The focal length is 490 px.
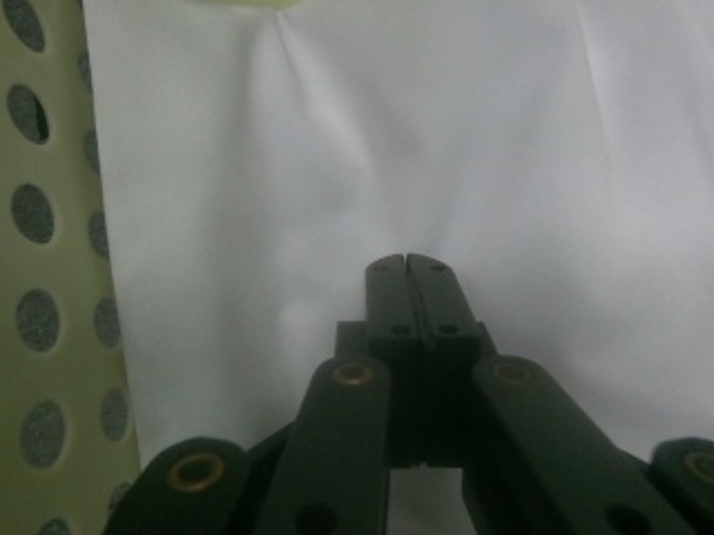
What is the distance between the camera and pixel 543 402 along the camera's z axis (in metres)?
0.065

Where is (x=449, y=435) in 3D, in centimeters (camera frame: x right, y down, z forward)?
(1.5, 2.8, 8.0)

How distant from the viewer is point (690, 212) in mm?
108

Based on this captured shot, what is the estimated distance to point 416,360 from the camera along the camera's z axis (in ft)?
0.260

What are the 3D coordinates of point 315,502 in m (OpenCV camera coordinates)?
(-0.004, 0.024, 0.050)

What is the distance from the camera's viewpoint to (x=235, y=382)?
3.94 inches

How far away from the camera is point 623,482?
5.2 cm

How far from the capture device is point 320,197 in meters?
0.106

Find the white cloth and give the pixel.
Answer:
[509, 168]

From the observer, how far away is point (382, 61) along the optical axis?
0.120 m

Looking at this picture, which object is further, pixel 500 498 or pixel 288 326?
pixel 288 326

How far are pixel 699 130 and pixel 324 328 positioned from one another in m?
0.094

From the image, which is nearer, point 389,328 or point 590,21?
point 389,328

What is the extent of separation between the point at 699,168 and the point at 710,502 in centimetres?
8.2

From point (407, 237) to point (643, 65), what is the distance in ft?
0.220

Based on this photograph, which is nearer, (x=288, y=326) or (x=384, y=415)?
(x=384, y=415)

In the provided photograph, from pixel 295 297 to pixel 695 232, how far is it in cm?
9.0

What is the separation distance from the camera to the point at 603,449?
0.057 meters
